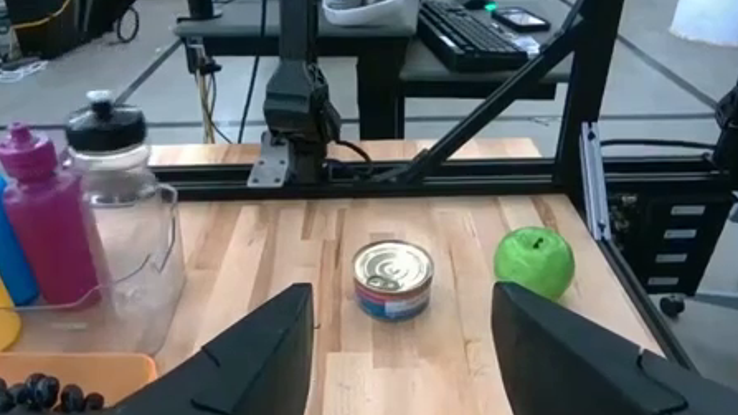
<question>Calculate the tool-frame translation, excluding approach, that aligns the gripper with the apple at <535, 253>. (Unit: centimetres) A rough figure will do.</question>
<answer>Move the gripper 16 centimetres right and 17 centimetres down.</answer>
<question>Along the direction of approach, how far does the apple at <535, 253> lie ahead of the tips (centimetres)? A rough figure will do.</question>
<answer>Still 38 centimetres.</answer>
